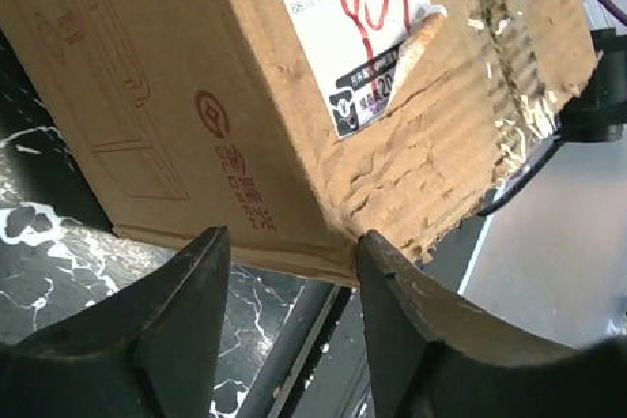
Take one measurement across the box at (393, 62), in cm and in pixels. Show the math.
True size: about 25.9 cm
Edges: (23, 62), (595, 62)
Size in the image = 595 - 23 = 572 px
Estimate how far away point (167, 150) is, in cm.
18.8
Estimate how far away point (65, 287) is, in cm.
27.6
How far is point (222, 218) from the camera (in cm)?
18.7
